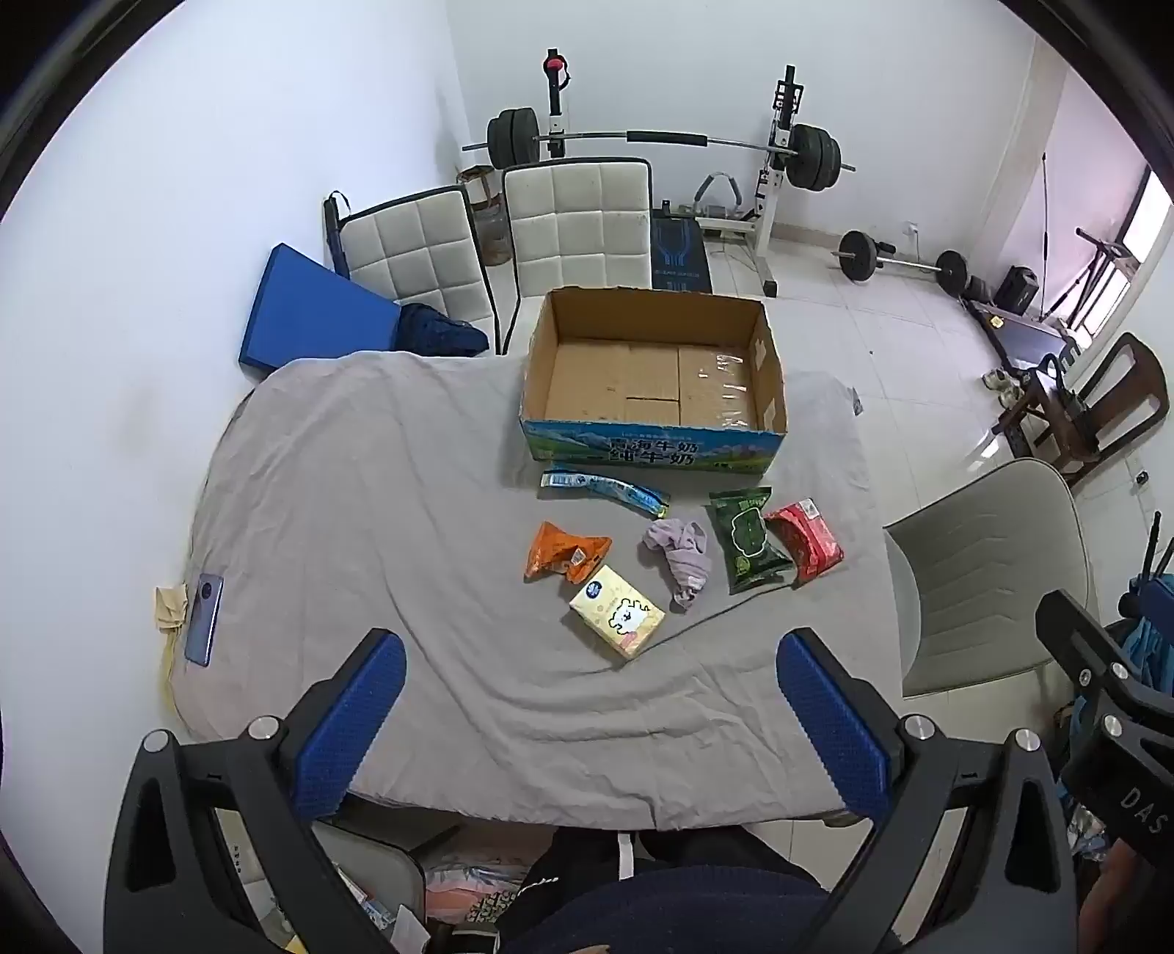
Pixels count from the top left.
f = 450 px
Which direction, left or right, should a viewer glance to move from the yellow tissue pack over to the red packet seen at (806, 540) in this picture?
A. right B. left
A. right
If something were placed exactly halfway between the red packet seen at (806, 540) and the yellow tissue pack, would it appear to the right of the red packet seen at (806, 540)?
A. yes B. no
B. no
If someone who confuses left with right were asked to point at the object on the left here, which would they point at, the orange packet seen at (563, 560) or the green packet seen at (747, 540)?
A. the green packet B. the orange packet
A. the green packet
